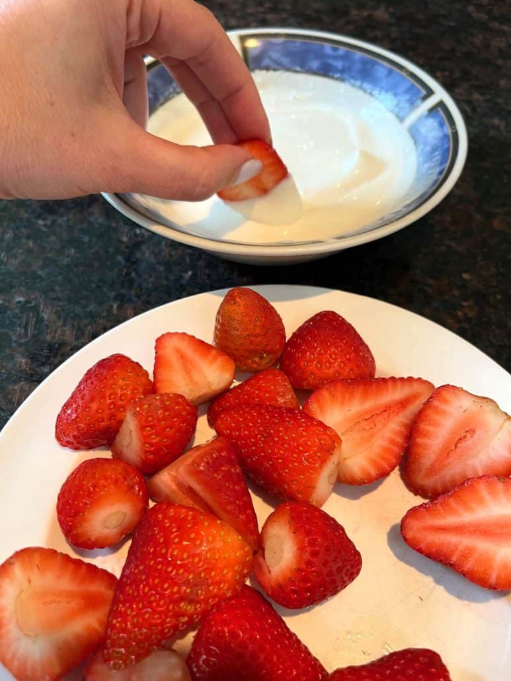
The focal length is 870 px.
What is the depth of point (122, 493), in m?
0.291
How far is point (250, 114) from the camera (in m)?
0.389
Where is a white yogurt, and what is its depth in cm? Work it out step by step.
Position in the image: (317, 161)
Endpoints: (141, 200), (414, 147)
Size in the image = √((414 - 141)² + (200 - 147)²) = 278 px
Physical size ≈ 12.9 cm
Distance = focal length × physical size / size in the image = 870 × 12.9 / 278 = 40.4 cm
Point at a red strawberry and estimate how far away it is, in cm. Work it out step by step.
Position in the image: (172, 579)
Endpoints: (106, 662), (220, 520)
Size in the image = √((220 - 106)² + (662 - 520)²) = 182 px
Physical size ≈ 5.7 cm
Distance = focal length × physical size / size in the image = 870 × 5.7 / 182 = 27.2 cm
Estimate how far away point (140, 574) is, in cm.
27.3
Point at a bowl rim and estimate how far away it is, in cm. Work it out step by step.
Position in the image: (330, 242)
Endpoints: (164, 236), (456, 108)
Size in the image = √((456 - 164)² + (236 - 108)²) = 319 px
Physical size ≈ 12.4 cm
Distance = focal length × physical size / size in the image = 870 × 12.4 / 319 = 33.8 cm
